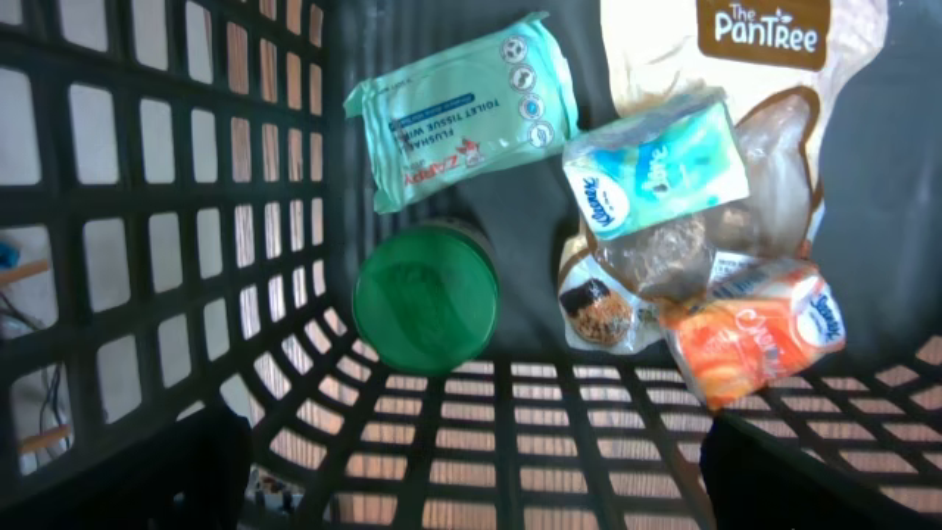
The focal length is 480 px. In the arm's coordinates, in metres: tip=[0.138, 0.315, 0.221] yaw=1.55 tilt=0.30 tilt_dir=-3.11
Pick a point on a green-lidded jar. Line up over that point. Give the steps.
Green-lidded jar: at (427, 293)
Spot straight below the gripper: (474, 302)
Gap right in the image ≈ -0.020 m
Gap up in the image ≈ 0.004 m
Image right, in the arm's axes = (cos(yaw), sin(yaw)) = (cos(1.55), sin(1.55)) = (0.021, 1.000)
Image up, in the arm's axes = (-sin(yaw), cos(yaw)) = (-1.000, 0.021)
Move = gap right · image right + gap up · image up = -0.020 · (0.021, 1.000) + 0.004 · (-1.000, 0.021) = (-0.004, -0.020) m
Target = tip + move = (0.138, 0.315) + (-0.004, -0.020) = (0.134, 0.295) m
Distance to move = √((-0.004)² + (-0.020)²) = 0.02040 m
Lined up before moving (within 0.02 m)? 0.02040 ≥ 0.02, so no
